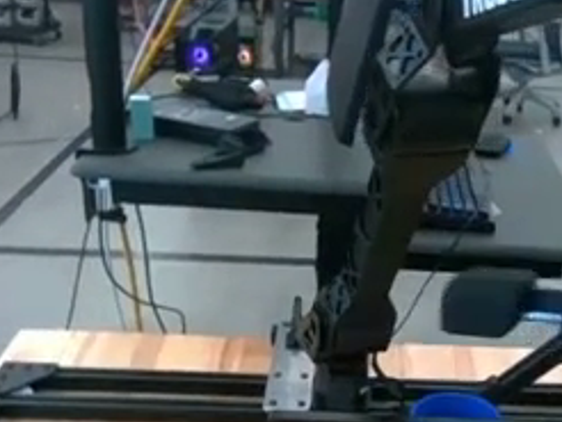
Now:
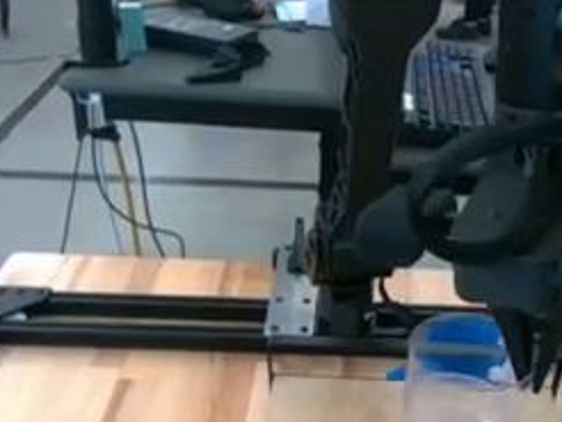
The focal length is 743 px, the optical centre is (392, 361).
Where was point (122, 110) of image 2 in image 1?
[129, 194]
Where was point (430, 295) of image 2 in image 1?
[424, 369]
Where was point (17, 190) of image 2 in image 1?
[20, 266]
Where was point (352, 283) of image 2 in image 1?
[349, 359]
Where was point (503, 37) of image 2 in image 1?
moved
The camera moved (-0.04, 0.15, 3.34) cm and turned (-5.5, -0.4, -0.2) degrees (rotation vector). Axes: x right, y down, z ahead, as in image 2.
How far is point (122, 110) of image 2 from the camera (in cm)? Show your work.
Same point in image 1: (129, 194)
Lens distortion: small
Corrected for the turn = (129, 194) rotated by (5.5, 0.4, 0.2) degrees = (129, 117)
Parallax in x = 129 - 122 = 7 px, too small to triangulate
Estimated depth ≈ 115.4 cm
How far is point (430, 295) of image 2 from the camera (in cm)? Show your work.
Same point in image 1: (424, 369)
Lens distortion: small
Corrected for the turn = (424, 369) rotated by (5.5, 0.4, 0.2) degrees = (429, 298)
Parallax in y = 298 - 295 = 3 px, too small to triangulate
Estimated depth ≈ 96.0 cm
